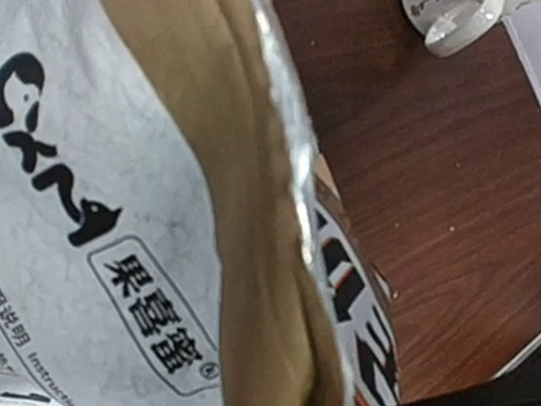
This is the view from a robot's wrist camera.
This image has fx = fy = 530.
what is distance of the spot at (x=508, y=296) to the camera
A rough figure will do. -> 18 in
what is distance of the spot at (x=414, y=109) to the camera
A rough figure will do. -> 18 in
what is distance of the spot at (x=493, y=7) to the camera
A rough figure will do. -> 15 in
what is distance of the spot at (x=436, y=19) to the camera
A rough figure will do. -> 18 in
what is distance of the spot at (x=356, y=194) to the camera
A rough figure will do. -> 17 in
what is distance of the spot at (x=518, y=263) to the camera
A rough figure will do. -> 19 in
